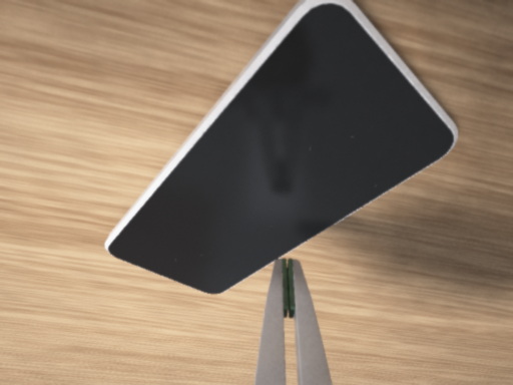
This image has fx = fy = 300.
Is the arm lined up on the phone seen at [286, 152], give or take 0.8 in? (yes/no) no
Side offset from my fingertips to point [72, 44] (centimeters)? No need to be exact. 7 cm to the left, roughly.
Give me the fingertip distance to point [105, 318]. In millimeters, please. 191 mm.
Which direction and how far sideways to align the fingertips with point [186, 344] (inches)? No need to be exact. Around 3 in to the left.
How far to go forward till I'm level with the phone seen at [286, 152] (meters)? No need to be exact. The phone seen at [286, 152] is 0.02 m ahead.
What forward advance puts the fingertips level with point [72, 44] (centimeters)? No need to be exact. Roughly 3 cm ahead of the tips.
